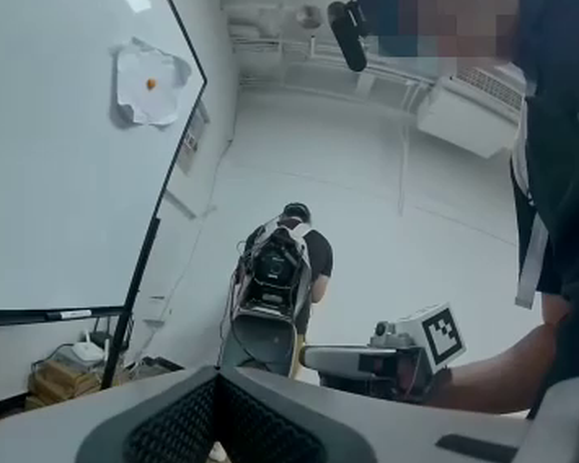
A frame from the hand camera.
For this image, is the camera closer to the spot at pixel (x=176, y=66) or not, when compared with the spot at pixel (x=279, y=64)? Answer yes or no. yes
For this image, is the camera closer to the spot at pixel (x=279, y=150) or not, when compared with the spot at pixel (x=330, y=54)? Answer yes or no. no
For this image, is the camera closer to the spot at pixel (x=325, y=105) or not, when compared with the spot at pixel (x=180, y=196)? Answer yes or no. no
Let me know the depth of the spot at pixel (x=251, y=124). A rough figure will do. approximately 2.7 m
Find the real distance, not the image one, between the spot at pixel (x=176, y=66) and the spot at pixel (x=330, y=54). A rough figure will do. approximately 2.1 m
